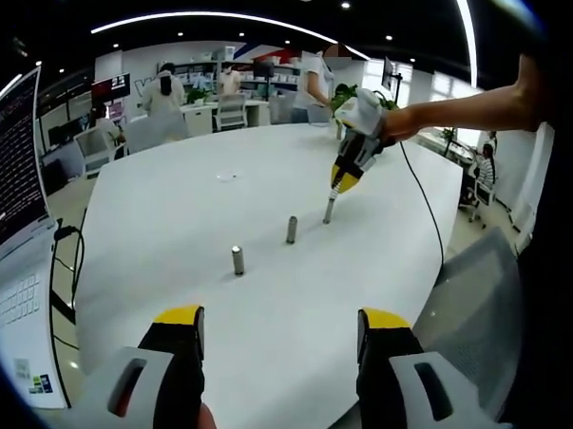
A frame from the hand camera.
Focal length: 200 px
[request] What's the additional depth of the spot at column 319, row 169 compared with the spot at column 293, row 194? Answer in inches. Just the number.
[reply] 6.0
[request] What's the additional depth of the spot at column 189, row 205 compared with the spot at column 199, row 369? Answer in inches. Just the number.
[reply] 15.1
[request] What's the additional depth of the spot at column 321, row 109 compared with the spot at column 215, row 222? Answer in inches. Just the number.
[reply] 42.7
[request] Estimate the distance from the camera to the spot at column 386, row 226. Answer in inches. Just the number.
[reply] 17.6
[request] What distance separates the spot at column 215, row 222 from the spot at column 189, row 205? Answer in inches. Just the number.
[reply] 4.1
